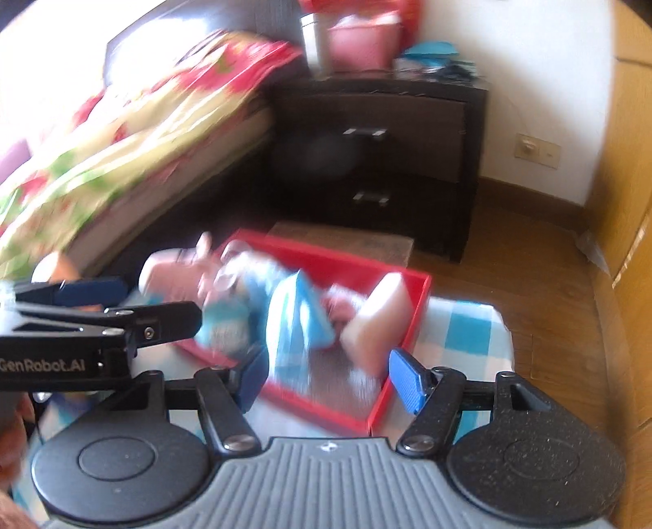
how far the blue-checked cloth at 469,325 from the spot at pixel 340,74 About 68.8 cm.
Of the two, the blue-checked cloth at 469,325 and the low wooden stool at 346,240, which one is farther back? The low wooden stool.
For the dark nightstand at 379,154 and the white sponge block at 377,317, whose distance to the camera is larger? The dark nightstand.
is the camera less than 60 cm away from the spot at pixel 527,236 No.
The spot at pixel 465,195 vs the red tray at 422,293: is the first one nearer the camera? No.
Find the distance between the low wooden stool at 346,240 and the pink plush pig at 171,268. About 31.5 cm.
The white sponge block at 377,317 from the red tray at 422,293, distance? About 6.3 cm.
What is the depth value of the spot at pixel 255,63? About 63.1 cm.
